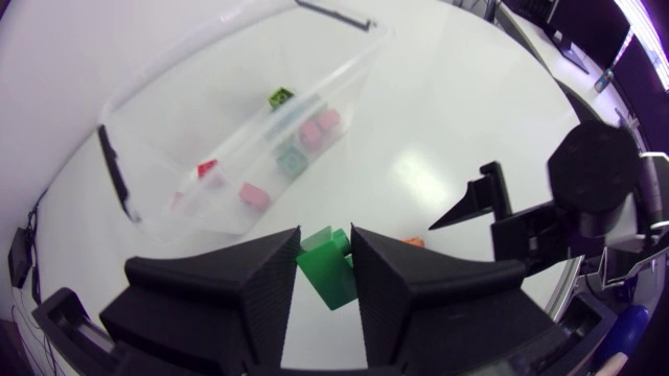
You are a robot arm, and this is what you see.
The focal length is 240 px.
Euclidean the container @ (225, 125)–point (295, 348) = 12.8 inches
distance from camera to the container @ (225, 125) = 13.1 inches
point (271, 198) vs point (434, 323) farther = point (271, 198)
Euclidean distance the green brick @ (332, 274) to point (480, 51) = 26.2 inches
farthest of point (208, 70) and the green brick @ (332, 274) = point (208, 70)
